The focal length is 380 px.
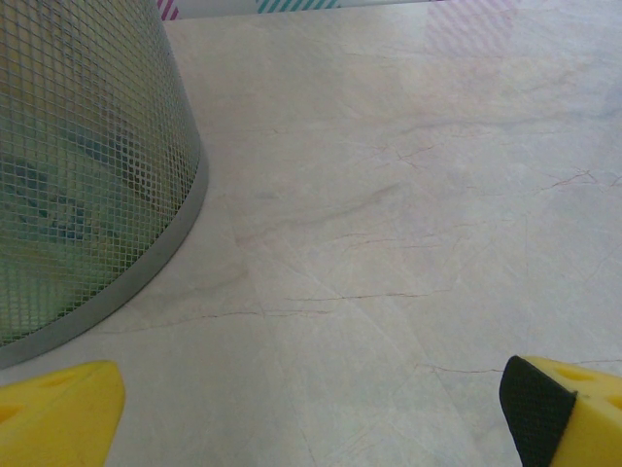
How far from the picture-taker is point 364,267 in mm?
185

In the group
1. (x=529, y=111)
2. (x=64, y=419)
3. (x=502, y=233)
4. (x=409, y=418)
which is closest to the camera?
(x=64, y=419)

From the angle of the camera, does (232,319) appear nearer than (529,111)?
Yes

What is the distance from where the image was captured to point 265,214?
0.702 ft

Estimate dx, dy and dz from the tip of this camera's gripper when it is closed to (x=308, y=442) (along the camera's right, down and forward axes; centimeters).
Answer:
(-0.1, 4.2, 4.8)

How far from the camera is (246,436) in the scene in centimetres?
14.5

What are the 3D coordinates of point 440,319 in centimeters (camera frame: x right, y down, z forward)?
(5.8, 3.6, 16.4)

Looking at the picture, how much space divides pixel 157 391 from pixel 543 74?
1.008 ft

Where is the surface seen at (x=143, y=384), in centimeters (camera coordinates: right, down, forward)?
(-7.0, 6.4, 16.2)

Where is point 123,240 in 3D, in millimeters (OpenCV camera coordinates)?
(-84, 3, 175)

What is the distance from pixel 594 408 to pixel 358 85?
26.0cm

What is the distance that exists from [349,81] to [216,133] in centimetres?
10.8

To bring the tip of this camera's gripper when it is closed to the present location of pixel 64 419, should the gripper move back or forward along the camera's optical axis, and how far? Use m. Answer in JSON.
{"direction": "back", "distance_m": 0.021}

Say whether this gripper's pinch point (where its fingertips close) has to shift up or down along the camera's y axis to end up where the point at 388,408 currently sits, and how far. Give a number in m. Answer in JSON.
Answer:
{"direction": "down", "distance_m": 0.031}

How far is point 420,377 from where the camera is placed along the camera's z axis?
150 mm

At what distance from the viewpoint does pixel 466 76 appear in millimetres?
274

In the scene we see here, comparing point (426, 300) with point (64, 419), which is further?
point (426, 300)

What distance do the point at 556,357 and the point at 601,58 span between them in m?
0.235

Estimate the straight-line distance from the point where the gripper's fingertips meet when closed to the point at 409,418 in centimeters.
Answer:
7.0

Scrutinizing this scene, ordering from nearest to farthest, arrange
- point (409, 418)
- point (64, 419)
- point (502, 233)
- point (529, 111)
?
point (64, 419) → point (409, 418) → point (502, 233) → point (529, 111)

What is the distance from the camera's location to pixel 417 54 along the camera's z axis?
0.985 ft

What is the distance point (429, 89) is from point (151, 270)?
0.218 meters

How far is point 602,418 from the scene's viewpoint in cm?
6.4

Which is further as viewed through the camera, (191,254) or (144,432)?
(191,254)

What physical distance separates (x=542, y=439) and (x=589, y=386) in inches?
0.62

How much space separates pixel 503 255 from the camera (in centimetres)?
17.9

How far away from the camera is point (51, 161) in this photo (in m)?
0.133
